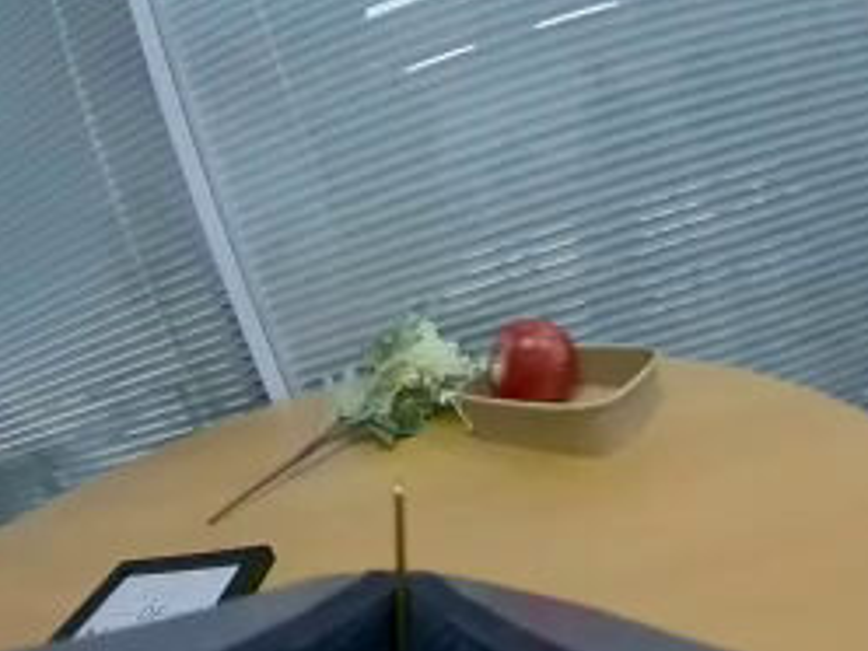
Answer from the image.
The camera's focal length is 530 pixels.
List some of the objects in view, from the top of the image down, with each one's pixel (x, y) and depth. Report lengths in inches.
red apple: [533, 362]; 17.5 in
white flower: [411, 372]; 21.1 in
wooden tray: [617, 386]; 17.9 in
black framed document: [141, 593]; 14.2 in

